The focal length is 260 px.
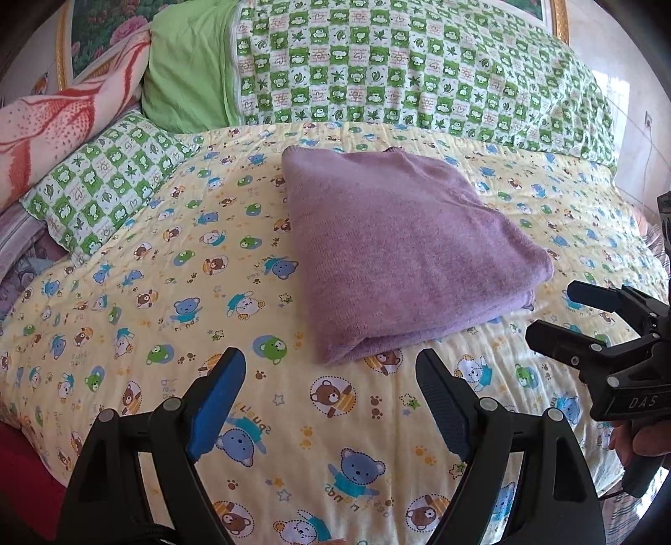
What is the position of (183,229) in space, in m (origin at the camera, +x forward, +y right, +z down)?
(0.323, -0.210, -0.068)

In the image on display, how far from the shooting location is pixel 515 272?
0.196 meters

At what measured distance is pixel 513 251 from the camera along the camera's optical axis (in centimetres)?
20.6

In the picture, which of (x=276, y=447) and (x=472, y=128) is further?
(x=472, y=128)

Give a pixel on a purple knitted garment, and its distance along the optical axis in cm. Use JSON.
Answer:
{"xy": [390, 247], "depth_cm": 20.9}

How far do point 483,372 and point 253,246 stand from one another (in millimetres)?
271

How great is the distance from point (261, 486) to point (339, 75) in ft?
2.146

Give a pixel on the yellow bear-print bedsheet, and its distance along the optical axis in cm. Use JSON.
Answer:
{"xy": [168, 294], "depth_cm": 23.9}

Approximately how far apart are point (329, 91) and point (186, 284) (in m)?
0.499

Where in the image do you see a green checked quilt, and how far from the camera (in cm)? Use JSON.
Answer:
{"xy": [420, 67], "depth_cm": 40.4}

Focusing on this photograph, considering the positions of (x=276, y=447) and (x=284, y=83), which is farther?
(x=284, y=83)

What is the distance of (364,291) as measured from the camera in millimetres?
187

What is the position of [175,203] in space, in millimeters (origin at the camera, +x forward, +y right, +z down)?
(365, -262, -123)

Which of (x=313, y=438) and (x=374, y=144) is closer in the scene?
(x=313, y=438)

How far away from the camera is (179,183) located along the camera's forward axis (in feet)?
1.284

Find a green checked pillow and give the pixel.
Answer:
(105, 185)

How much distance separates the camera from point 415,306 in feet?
0.606

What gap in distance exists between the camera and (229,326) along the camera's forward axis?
21.1cm

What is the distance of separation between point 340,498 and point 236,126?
2.114 ft

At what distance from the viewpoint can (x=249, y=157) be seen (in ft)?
1.380

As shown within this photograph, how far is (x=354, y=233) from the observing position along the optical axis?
0.724ft
